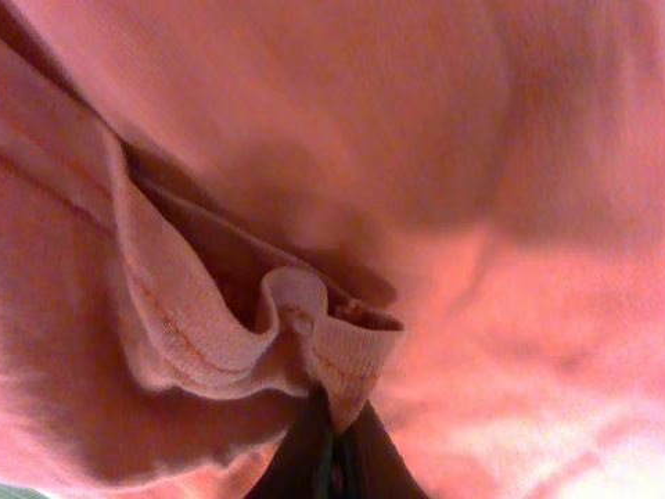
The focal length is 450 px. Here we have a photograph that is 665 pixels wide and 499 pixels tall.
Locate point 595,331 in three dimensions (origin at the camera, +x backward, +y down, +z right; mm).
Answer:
(-89, 16, 52)

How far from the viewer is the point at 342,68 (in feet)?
0.229

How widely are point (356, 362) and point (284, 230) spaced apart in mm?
28

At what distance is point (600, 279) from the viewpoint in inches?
3.30

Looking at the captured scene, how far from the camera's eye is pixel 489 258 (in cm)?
8.4

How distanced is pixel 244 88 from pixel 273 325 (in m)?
0.041

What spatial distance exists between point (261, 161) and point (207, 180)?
0.035ft

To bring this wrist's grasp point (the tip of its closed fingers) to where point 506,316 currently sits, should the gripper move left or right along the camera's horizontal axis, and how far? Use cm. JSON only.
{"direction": "right", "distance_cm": 3.4}

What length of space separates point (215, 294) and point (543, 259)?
0.061m

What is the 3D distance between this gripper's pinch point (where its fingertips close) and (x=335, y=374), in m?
0.014

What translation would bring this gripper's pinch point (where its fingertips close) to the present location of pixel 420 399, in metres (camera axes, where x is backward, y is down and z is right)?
(-0.003, -0.002, 0.019)

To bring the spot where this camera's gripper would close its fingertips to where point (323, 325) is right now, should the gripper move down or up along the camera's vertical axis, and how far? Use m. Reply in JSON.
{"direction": "up", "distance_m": 0.021}

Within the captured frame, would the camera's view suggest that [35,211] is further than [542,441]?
No

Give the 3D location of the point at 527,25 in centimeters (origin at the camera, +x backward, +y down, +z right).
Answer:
(-6.6, -3.4, 2.9)

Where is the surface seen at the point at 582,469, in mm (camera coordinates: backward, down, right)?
(-107, 53, 60)

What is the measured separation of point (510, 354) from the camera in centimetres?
9.2

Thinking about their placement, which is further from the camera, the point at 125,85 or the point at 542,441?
the point at 542,441

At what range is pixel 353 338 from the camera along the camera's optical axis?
8.5 centimetres

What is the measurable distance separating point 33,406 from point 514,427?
0.100 metres

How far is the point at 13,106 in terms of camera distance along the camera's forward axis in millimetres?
72

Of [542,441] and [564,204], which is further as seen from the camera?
[542,441]

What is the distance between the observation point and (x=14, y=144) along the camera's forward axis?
0.244 feet

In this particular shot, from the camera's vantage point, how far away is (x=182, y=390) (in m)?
0.094

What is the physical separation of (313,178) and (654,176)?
58 mm

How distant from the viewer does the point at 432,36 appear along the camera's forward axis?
67mm
